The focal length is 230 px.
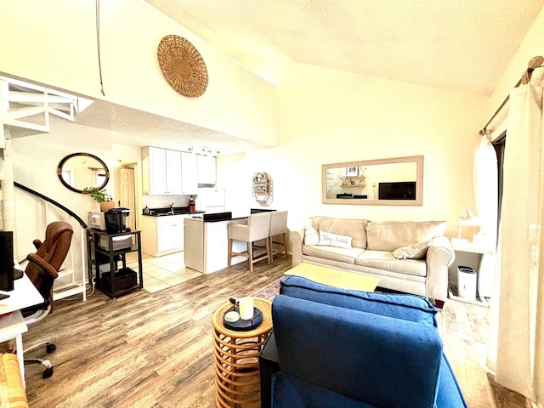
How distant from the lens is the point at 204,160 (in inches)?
231

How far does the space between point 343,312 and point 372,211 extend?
328 centimetres

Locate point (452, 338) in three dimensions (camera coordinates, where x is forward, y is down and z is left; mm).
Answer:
(2143, 1242, -1665)

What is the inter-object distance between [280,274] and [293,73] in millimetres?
3720

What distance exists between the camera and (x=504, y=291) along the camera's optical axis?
154cm

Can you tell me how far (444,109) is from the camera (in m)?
3.25

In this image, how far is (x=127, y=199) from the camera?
536cm

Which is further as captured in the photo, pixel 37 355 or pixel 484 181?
pixel 484 181

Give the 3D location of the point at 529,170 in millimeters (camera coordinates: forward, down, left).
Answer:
(1416, -205, -1572)

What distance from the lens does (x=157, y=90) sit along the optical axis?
269cm

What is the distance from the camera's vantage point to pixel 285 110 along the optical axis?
473cm

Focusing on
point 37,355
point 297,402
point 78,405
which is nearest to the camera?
point 297,402

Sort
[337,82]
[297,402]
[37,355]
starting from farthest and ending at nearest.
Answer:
[337,82] > [37,355] > [297,402]

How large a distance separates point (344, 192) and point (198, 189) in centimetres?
354

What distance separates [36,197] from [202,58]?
2.75m

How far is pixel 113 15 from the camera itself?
2326mm

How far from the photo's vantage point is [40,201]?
2918 mm

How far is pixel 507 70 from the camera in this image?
2.13 metres

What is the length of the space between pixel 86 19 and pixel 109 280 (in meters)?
2.86

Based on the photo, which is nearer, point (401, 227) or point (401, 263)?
point (401, 263)

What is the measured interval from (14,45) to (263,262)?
395cm

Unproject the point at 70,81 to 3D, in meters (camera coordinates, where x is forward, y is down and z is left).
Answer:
(2.09, -1.11, 1.82)
